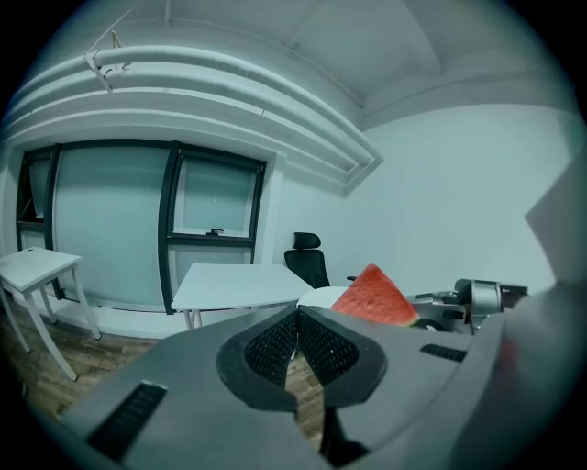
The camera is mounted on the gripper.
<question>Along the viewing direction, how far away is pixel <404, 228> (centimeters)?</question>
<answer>109.0 cm</answer>
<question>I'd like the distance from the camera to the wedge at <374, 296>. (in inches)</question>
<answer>4.1 in</answer>
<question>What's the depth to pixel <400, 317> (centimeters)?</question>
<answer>8.5 cm</answer>
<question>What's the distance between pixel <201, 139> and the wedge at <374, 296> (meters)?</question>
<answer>1.470 m</answer>
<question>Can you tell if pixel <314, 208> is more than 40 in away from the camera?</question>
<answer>Yep</answer>
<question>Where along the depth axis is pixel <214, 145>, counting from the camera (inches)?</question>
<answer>40.7 in</answer>
